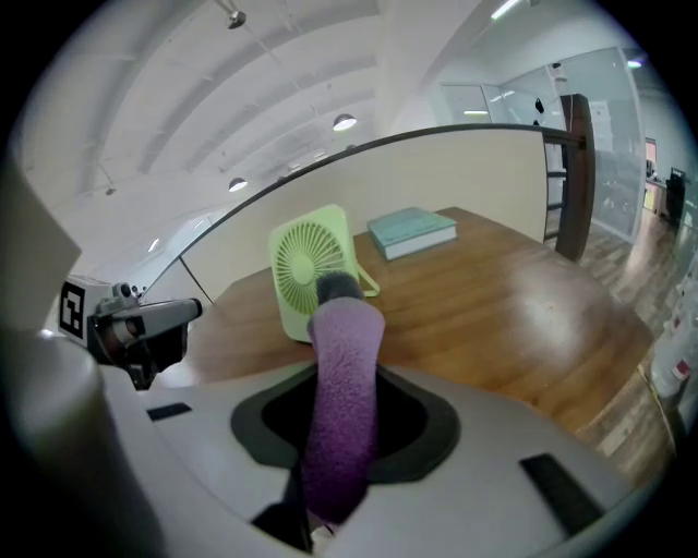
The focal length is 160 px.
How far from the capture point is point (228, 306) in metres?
0.468

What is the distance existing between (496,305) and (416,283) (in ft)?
0.384

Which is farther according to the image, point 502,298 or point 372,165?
point 372,165

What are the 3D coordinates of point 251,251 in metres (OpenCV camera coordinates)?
(-0.414, -0.117, 0.619)

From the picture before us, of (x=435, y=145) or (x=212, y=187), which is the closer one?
(x=435, y=145)

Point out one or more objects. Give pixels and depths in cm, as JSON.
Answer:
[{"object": "rolled purple fleecy cloth", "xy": [344, 372], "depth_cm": 7.5}]

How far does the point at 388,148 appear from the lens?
16.50 inches

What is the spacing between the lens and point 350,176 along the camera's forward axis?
1.540ft

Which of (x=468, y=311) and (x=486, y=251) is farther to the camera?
(x=486, y=251)

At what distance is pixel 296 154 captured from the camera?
13.027ft

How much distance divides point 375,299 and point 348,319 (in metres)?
0.159

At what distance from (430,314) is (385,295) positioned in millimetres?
77

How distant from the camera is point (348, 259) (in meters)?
0.166

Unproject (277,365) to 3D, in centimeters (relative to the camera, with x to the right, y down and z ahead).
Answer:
(-10.2, 12.0, 20.3)

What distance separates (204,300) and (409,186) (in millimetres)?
1186

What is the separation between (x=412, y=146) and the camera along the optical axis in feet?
1.341

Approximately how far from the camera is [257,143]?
3.271m

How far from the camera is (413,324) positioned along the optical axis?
0.609ft
